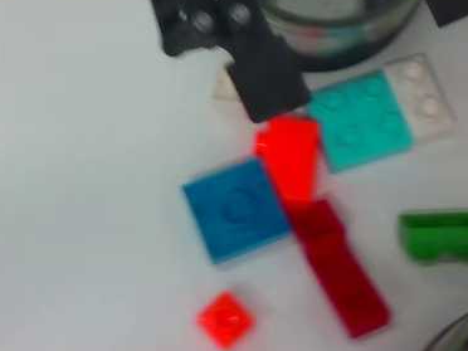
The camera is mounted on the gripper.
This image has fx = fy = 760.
If someone meant to list the blue block near column 234, row 205 and the green block near column 430, row 237 from right to left but mistakenly went left to right, which would they name first, the green block near column 430, row 237 or the blue block near column 234, row 205?
the blue block
On the horizontal interval spanning the centers of the green block near column 430, row 237 and the blue block near column 234, row 205, which end, left or right, is the green block near column 430, row 237 at?
right
